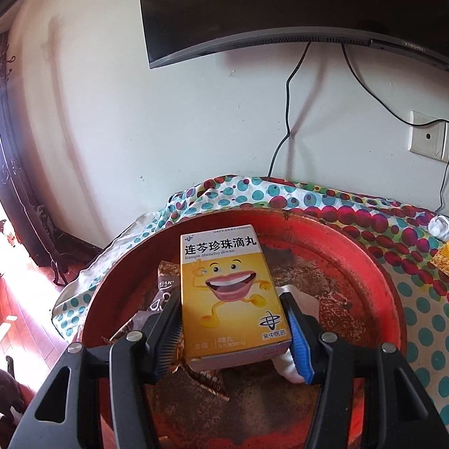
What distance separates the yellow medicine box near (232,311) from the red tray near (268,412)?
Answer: 0.115 m
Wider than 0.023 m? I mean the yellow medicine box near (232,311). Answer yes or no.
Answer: Yes
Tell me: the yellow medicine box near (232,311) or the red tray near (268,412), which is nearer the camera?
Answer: The yellow medicine box
